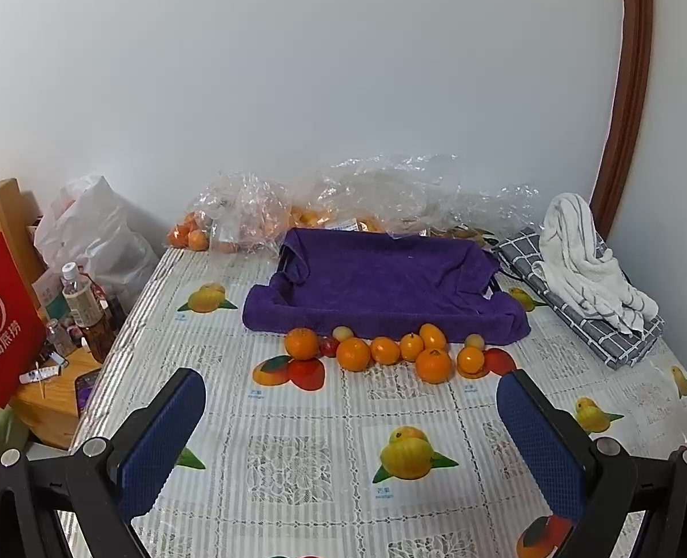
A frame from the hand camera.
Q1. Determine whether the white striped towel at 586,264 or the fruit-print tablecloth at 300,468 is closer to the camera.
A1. the fruit-print tablecloth

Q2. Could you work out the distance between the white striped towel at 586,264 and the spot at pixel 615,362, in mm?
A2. 166 mm

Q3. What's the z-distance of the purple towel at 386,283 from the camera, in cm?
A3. 53 cm

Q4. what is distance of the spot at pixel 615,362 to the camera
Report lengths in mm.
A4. 383 mm

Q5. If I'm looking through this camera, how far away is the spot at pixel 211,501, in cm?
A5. 26 cm

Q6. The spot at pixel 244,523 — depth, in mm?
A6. 244 mm

